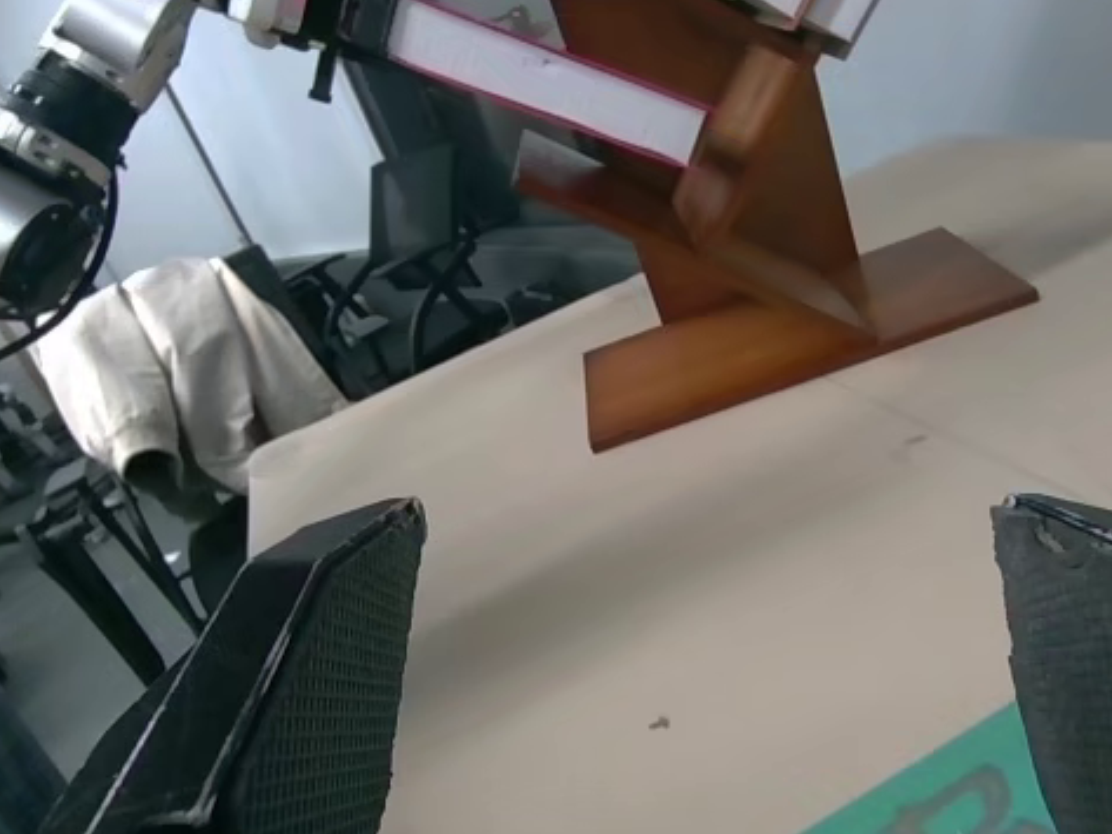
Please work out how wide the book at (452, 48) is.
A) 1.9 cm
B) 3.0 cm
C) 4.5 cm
B)
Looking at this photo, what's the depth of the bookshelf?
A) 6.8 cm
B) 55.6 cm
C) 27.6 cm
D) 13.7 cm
B)
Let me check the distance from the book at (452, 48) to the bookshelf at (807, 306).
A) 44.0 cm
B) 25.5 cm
B)
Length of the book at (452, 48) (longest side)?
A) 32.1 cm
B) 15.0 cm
B)
